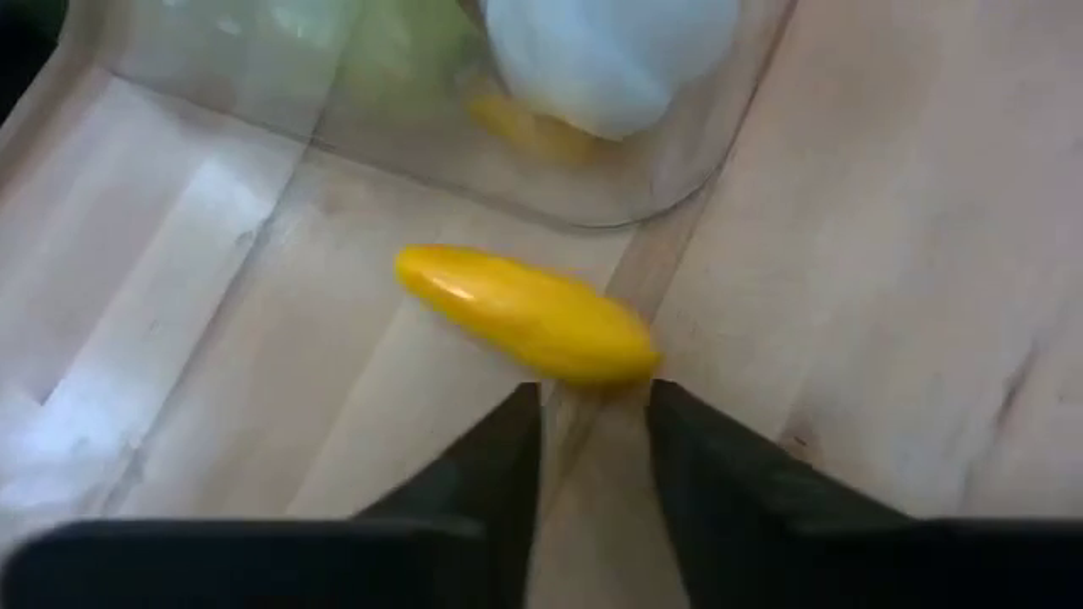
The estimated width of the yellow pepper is 0.8 inches.
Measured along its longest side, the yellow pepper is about 2.4 inches.
